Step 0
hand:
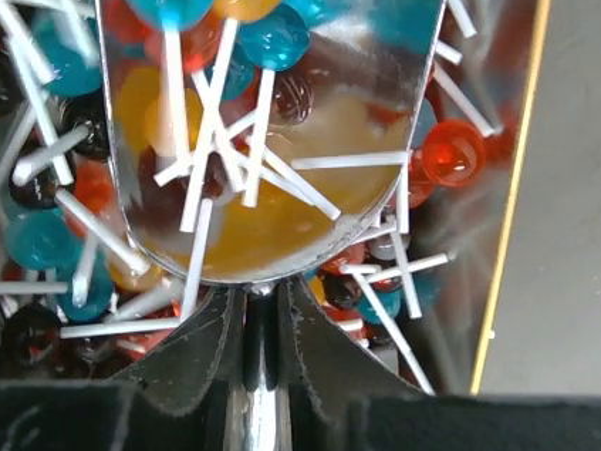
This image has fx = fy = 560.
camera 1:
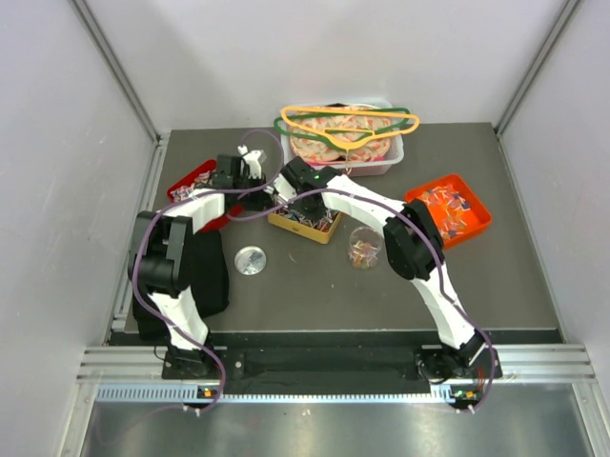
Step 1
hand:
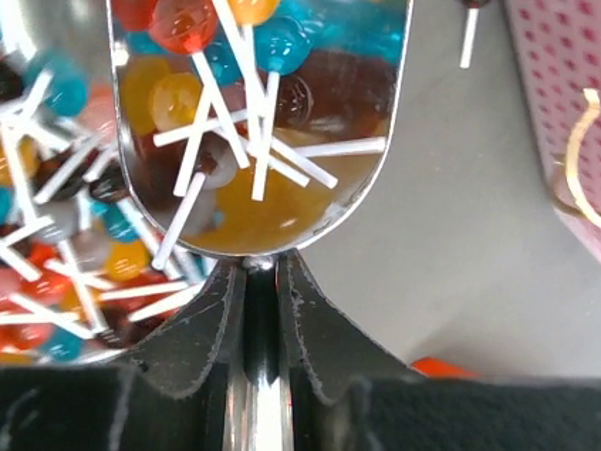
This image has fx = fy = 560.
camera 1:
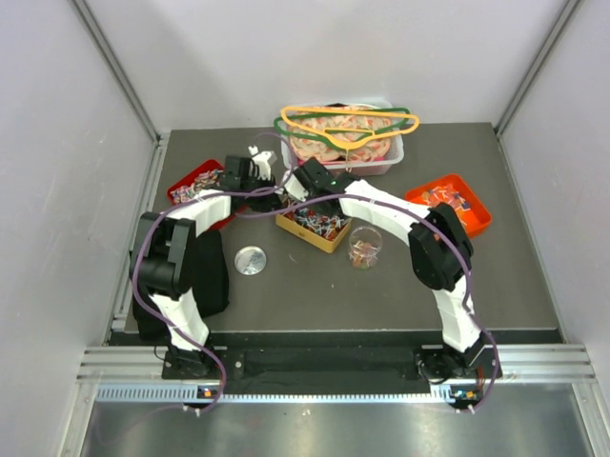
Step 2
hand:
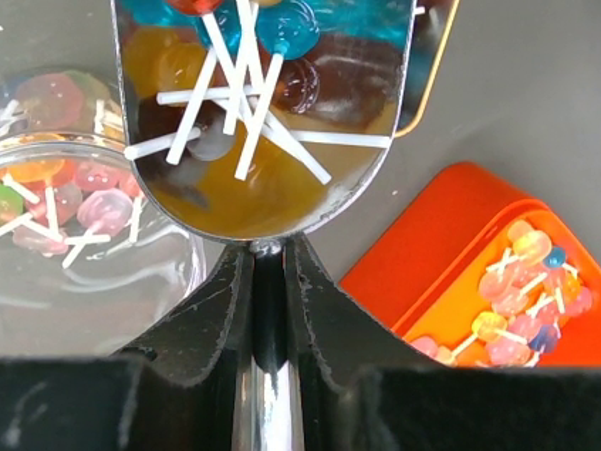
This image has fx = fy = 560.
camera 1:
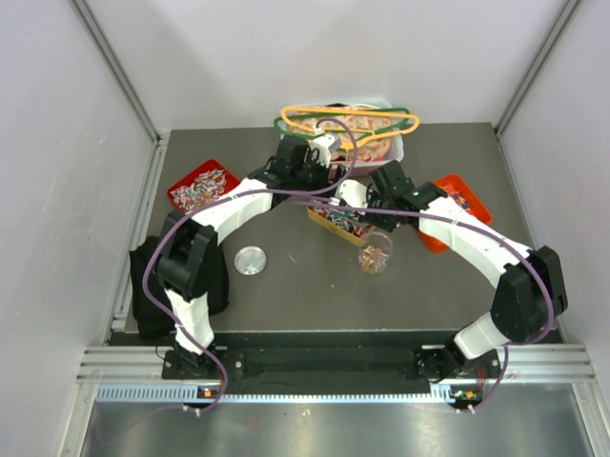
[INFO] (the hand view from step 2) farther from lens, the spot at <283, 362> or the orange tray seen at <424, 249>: The orange tray seen at <424, 249>.
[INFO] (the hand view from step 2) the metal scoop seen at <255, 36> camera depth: 0.123m.
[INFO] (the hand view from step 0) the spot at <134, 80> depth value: 0.101m.
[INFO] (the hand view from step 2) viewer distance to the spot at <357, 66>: 0.126m.
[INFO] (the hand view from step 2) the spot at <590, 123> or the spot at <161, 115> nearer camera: The spot at <161, 115>.
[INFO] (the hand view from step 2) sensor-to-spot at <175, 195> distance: 0.130m.
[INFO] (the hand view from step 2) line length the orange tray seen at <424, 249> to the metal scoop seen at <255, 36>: 0.198m.
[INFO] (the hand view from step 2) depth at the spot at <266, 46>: 0.124m.
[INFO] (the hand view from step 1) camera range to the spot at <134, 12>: 0.113m.
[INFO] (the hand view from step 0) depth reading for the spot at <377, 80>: 0.114m.
